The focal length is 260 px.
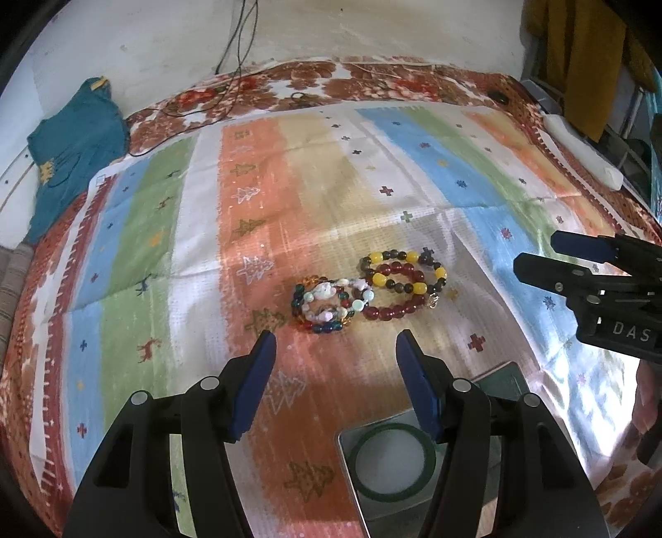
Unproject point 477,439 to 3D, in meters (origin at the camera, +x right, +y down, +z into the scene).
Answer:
(0.039, 0.045, 0.050)

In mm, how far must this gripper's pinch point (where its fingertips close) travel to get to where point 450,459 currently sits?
89

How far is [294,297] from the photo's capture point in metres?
0.25

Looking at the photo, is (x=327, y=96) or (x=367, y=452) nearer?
(x=367, y=452)

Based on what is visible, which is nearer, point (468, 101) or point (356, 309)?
point (356, 309)

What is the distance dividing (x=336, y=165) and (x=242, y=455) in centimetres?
39.1

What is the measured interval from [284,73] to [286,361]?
820 millimetres

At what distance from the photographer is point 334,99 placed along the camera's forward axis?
1.851 ft

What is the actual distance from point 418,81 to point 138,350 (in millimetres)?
959

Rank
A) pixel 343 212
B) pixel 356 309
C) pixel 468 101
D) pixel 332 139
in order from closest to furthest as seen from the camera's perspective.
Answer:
1. pixel 356 309
2. pixel 343 212
3. pixel 332 139
4. pixel 468 101

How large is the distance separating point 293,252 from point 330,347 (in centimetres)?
11.6

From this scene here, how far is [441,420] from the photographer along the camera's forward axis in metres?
0.06

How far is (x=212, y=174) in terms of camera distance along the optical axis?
0.37 meters

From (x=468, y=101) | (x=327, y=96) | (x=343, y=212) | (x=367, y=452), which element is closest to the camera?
(x=367, y=452)

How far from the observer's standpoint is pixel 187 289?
0.25 m

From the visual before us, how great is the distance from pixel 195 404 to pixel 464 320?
0.24 metres

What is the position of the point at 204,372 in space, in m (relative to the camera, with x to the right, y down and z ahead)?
(-0.121, 0.092, 0.200)

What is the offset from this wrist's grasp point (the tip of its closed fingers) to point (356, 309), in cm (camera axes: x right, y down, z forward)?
(1.9, -0.1, 10.3)

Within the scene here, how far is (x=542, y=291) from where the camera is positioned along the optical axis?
0.25m

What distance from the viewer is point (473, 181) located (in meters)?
0.37

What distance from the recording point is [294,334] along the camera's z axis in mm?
231

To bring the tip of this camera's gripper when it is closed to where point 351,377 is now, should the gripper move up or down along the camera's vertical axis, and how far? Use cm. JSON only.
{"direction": "down", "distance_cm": 5.6}

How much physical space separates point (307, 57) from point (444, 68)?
1.767ft

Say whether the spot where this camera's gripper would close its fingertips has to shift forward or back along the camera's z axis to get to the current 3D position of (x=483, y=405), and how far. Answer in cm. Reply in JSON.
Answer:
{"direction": "back", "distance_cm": 6.7}

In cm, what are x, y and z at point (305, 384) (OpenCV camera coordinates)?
(-2.6, 9.6, 20.3)

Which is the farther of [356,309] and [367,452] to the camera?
[356,309]

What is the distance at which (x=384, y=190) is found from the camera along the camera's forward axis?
1.103ft
